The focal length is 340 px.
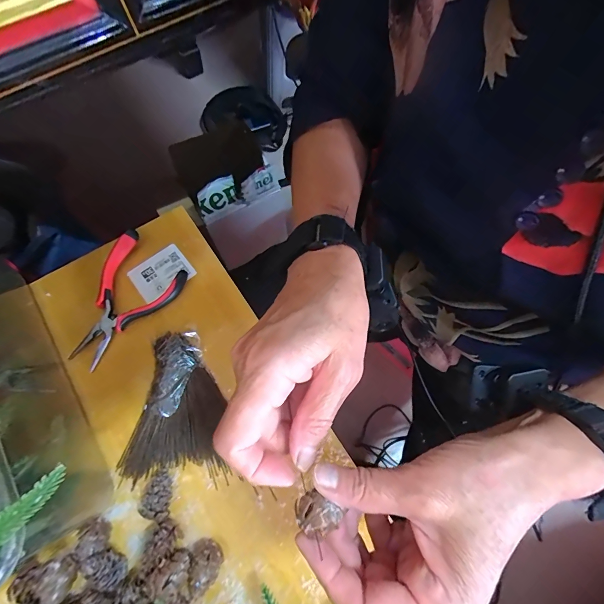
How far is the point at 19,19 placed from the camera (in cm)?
23.3

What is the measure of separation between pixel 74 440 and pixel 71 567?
0.092 meters

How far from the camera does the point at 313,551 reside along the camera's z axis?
164mm

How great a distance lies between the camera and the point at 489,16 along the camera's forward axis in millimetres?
163

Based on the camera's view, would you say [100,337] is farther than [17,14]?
Yes

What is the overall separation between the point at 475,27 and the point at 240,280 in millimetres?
299

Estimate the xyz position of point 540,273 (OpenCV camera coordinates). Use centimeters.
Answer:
(15.8, -1.9, 22.2)

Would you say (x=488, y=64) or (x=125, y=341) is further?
(x=125, y=341)

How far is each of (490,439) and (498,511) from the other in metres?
0.034

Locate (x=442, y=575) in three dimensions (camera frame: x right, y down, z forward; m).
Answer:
(0.063, 0.122, 0.149)

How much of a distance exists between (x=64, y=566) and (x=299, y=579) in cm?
17.0

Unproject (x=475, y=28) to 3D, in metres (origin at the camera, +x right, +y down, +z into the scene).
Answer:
(0.088, -0.138, 0.170)

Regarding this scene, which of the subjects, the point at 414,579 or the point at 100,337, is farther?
the point at 100,337

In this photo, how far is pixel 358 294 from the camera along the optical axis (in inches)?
7.69

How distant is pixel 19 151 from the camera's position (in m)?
0.539

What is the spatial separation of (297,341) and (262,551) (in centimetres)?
20.7

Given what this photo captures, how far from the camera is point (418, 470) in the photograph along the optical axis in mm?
168

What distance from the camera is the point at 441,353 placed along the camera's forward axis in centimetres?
34.5

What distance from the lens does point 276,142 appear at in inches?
43.65

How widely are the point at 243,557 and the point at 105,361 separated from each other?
216 mm

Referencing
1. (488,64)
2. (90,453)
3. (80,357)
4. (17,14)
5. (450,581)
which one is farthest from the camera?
(80,357)

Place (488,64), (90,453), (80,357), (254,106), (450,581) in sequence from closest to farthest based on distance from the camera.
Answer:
1. (450,581)
2. (488,64)
3. (90,453)
4. (80,357)
5. (254,106)

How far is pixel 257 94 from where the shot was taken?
44.07 inches
